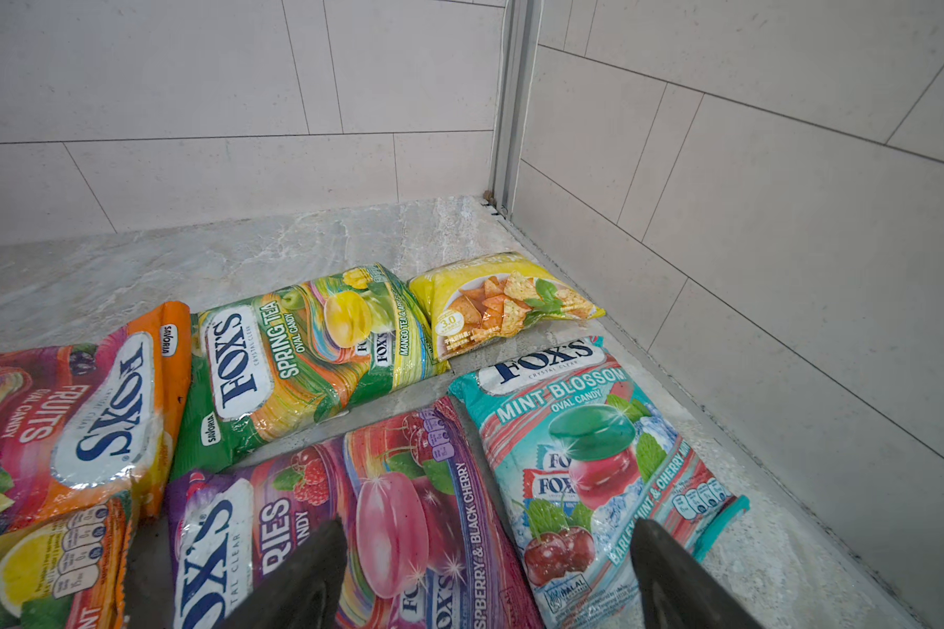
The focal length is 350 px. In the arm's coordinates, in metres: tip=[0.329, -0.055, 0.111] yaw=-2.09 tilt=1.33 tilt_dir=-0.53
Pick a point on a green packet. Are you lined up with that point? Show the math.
Green packet: at (299, 352)
Where the gripper would land if lowered vertically: (468, 619)
Offset right in the picture ≈ -0.115 m
Offset up in the picture ≈ 0.133 m
Picture right, in the arm's axes = (cos(yaw), sin(yaw)) = (cos(-2.09), sin(-2.09)) = (-0.496, -0.868)
Picture up, in the arm's axes = (-sin(yaw), cos(yaw)) = (0.868, -0.496)
Move = offset right · picture right + offset up · picture up = -0.115 · (-0.496, -0.868) + 0.133 · (0.868, -0.496) = (0.172, 0.034) m
Goal = tip + move = (0.329, -0.055) + (0.172, 0.034) = (0.501, -0.021) m
Length of the move = √(0.172² + 0.034²) = 0.175 m
Lined up (within 0.02 m)? 0.175 ≥ 0.02, so no
